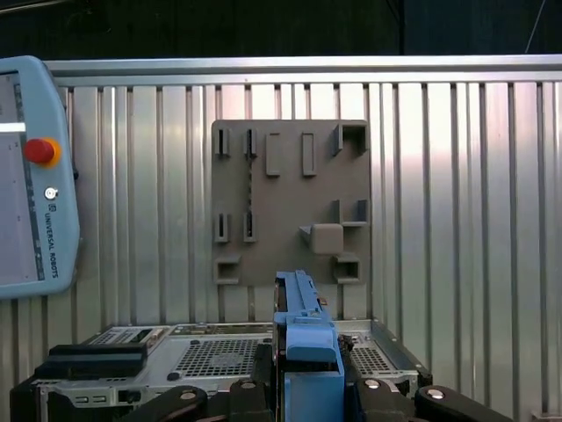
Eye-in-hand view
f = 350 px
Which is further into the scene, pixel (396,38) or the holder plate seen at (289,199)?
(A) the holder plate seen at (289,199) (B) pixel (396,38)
(B) pixel (396,38)
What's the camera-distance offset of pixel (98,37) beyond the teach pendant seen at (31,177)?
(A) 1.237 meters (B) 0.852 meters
(B) 0.852 meters
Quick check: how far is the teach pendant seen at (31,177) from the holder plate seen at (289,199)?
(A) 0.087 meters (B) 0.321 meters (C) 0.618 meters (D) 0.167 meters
(B) 0.321 meters
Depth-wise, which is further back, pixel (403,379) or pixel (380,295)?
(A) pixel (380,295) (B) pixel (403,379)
(A) pixel (380,295)
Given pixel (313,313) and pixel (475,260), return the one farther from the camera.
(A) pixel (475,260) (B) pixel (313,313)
(A) pixel (475,260)
